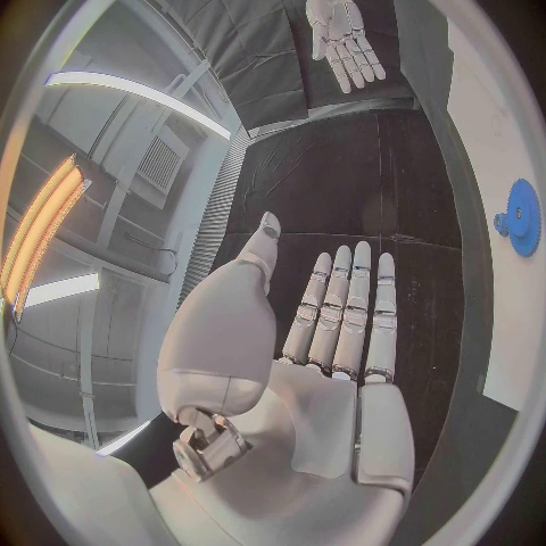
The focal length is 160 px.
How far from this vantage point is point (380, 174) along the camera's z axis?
2.026 ft

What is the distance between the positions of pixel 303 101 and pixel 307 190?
62.6 cm

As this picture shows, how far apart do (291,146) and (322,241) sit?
69.9cm

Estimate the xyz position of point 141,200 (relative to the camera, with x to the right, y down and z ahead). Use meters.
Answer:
(-1.565, -0.684, 1.328)

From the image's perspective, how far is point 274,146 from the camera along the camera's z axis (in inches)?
43.57

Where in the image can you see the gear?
(522, 217)

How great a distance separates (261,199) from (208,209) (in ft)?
2.163

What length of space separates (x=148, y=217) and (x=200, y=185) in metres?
0.720

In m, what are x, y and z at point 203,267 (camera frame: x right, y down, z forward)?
(-0.583, -0.038, 1.166)

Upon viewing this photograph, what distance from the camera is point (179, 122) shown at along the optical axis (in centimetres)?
154.4

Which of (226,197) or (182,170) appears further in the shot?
(182,170)

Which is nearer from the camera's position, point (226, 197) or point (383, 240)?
point (383, 240)

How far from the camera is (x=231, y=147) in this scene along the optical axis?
1547mm

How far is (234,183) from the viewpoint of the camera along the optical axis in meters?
1.256

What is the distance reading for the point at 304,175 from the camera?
86.6cm

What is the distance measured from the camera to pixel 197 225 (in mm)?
1375

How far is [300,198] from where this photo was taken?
0.840m

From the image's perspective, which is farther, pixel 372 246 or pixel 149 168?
pixel 149 168
